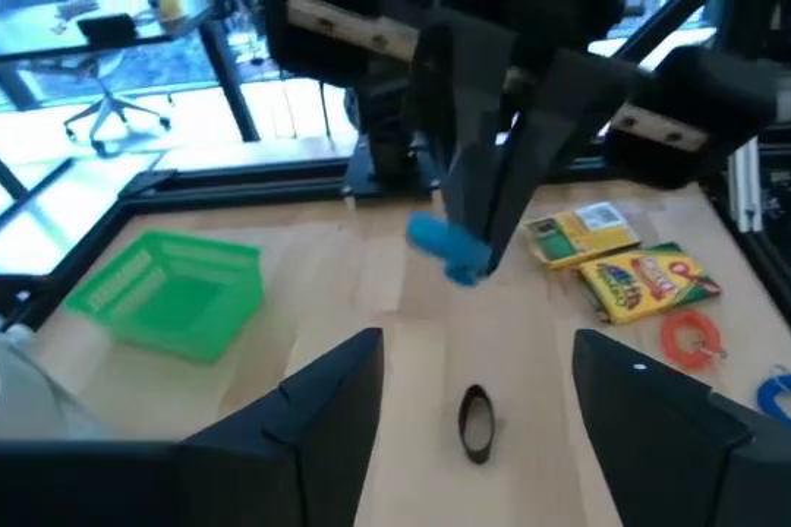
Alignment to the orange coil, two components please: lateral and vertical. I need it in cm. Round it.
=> 20 centimetres to the right; 14 centimetres down
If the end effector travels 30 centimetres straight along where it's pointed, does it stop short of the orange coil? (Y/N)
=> N
